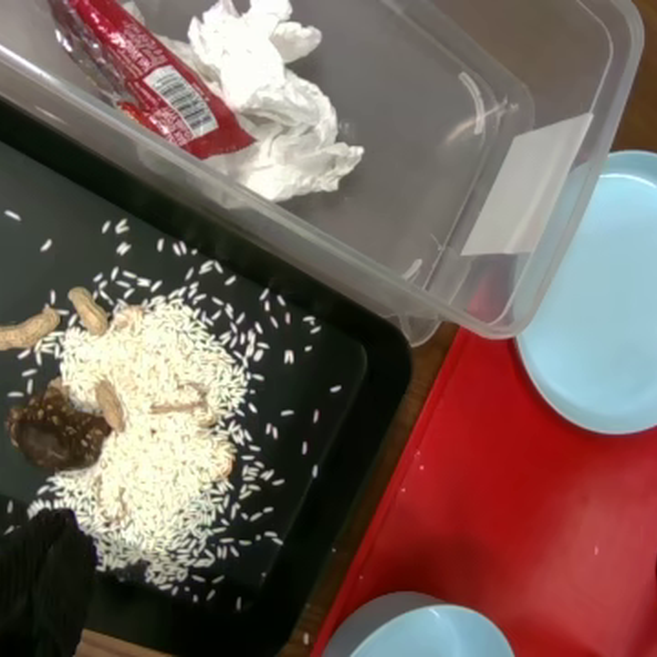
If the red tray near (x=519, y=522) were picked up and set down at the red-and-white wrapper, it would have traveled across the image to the left.
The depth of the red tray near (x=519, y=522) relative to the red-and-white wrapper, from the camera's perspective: farther.
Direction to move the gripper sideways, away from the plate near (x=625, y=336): left.
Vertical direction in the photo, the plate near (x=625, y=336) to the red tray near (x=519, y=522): down.
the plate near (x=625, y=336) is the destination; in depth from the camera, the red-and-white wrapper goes farther
